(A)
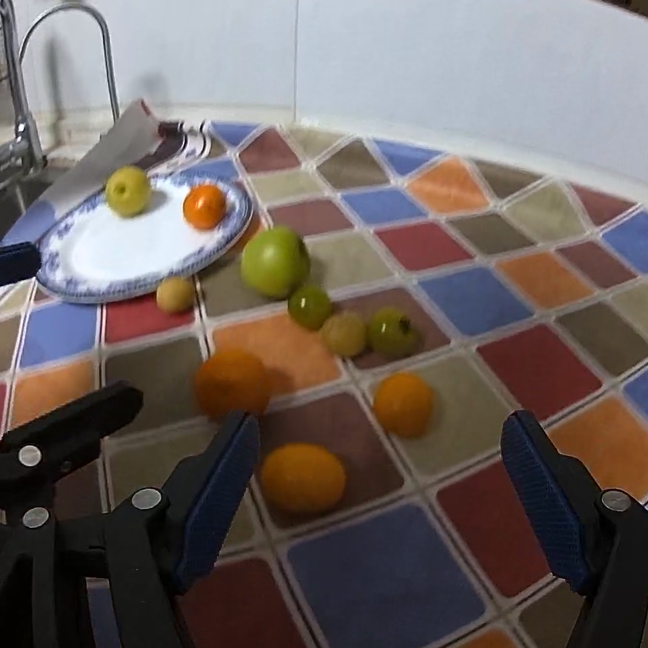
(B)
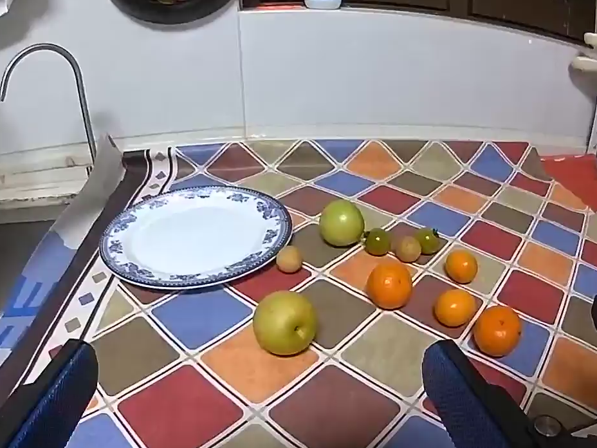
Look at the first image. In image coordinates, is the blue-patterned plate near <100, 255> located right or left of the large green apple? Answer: Left.
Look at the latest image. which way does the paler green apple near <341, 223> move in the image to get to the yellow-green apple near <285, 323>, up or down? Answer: Down.
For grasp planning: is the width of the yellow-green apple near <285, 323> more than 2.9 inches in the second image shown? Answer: No.
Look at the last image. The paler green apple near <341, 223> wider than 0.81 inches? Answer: Yes.
